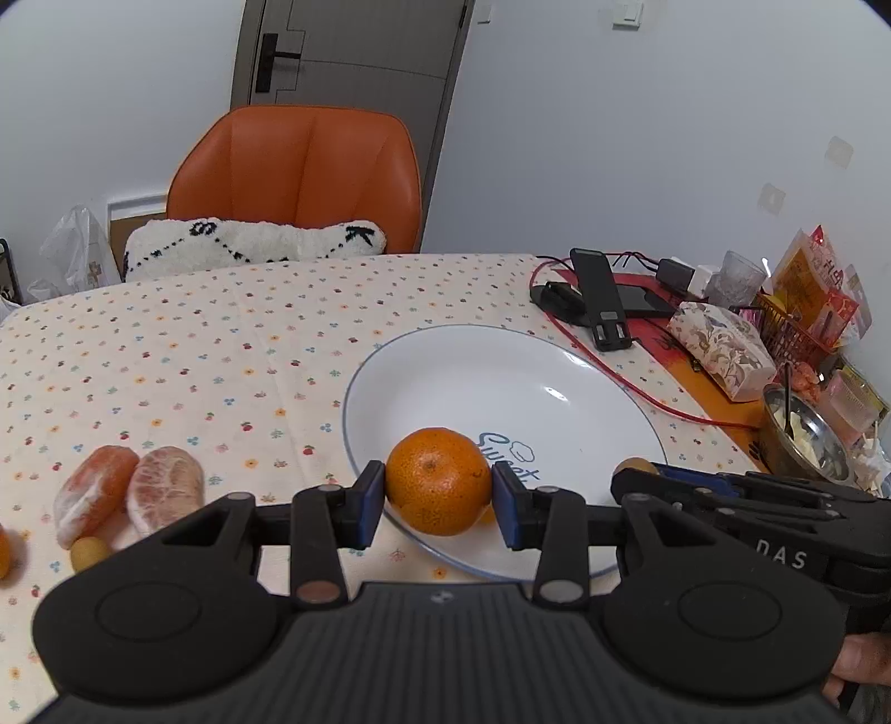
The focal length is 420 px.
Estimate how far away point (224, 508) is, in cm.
8.9
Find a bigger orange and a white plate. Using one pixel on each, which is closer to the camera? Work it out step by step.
Bigger orange: pixel (437, 473), depth ~ 14.1 cm
White plate: pixel (536, 408), depth ~ 30.5 cm
Comparison: 14.1 < 30.5
Answer: bigger orange
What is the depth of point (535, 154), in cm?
117.2
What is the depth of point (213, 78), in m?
1.03
